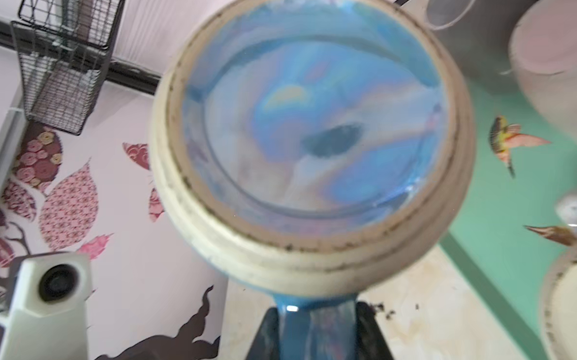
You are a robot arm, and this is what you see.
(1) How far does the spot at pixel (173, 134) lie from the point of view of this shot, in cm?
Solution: About 7.3 cm.
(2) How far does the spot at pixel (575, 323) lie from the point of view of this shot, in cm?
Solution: About 15.3 cm.
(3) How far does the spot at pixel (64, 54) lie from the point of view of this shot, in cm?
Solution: About 67.5 cm.
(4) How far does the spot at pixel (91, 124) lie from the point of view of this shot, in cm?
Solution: About 72.7 cm.
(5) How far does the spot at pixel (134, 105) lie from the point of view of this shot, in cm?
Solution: About 77.5 cm.
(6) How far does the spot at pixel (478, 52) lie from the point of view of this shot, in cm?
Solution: About 23.9 cm.
